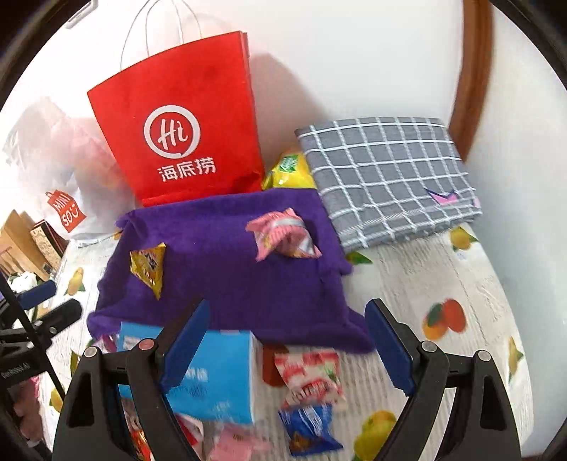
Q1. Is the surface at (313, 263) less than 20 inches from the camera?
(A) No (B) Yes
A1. (B)

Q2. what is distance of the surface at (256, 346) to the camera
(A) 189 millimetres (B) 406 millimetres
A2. (A)

